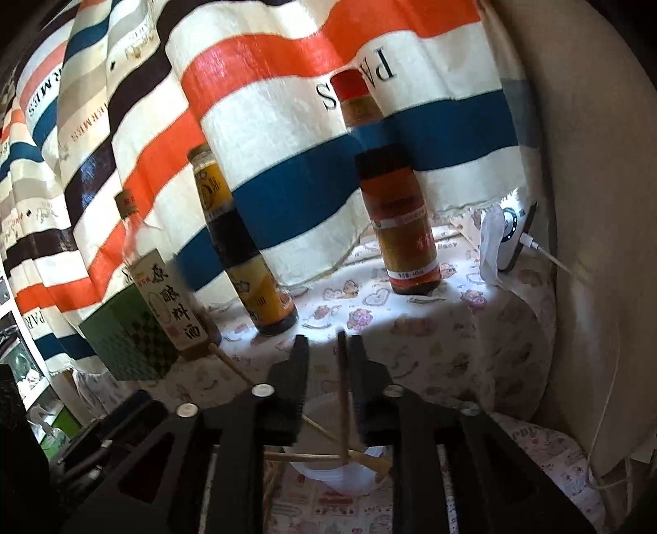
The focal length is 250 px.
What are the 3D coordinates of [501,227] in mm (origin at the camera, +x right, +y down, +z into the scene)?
(186, -53, 221)

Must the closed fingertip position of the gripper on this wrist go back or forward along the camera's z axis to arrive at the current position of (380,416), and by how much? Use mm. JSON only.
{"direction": "back", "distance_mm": 57}

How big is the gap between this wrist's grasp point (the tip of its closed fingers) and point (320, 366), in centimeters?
15.4

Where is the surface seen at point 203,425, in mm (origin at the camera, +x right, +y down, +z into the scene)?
(-39, 47, 62)

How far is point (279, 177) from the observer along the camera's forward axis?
0.194 metres

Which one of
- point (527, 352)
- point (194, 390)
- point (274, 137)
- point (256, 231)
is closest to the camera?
point (274, 137)

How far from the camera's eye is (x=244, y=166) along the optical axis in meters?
0.190

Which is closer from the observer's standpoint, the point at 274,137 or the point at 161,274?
the point at 274,137

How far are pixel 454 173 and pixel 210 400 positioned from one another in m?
0.425

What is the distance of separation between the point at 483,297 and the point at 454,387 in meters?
0.128

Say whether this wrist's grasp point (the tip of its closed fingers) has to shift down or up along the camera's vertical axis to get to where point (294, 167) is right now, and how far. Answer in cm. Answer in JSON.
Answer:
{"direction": "up", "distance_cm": 12.8}

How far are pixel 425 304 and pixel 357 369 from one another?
0.179m

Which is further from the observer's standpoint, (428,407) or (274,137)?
(274,137)

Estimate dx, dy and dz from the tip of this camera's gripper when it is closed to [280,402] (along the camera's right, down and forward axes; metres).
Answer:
(-0.017, 0.004, -0.055)

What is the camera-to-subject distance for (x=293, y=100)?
0.614 ft

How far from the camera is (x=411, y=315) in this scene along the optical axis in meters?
0.243

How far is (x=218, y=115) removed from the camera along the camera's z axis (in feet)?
0.558

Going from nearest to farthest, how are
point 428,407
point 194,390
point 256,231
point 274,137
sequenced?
point 428,407 → point 274,137 → point 256,231 → point 194,390

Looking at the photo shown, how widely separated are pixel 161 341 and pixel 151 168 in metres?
0.248

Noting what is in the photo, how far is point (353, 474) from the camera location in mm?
164

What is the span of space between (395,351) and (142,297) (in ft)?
1.152

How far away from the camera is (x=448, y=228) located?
328mm

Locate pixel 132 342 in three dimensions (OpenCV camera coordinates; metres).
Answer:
(-0.272, 0.090, 0.262)

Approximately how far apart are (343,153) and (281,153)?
0.078 m

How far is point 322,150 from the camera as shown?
0.211m

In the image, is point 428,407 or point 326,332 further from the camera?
point 326,332

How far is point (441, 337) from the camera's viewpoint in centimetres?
24.3
